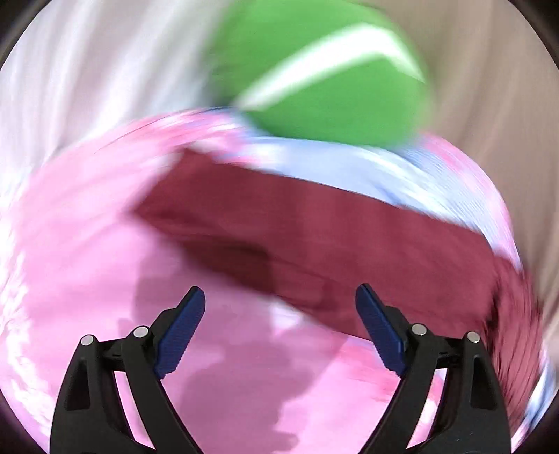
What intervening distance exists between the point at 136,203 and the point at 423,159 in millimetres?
377

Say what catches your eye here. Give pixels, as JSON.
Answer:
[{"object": "pink cover", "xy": [87, 244]}, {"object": "garment", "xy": [314, 231]}]

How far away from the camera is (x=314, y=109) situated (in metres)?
0.251

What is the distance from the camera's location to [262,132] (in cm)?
28.9

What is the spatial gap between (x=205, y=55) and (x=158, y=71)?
3.29 inches

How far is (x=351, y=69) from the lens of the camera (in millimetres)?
214

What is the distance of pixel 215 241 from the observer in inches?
6.34

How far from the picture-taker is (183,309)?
0.086 m

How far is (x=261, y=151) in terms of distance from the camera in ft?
0.859

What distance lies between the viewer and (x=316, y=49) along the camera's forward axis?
198 mm

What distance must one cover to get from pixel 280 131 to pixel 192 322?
26.9cm

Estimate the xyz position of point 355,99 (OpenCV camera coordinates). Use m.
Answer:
(0.103, -0.180, 0.239)

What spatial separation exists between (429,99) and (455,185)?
6.56 inches

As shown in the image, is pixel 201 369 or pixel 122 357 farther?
pixel 201 369

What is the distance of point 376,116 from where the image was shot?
0.835 feet

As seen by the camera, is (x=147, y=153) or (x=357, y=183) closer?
(x=147, y=153)

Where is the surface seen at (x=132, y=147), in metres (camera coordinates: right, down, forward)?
(-0.167, -0.096, 0.189)

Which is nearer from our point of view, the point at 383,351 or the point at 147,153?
the point at 383,351
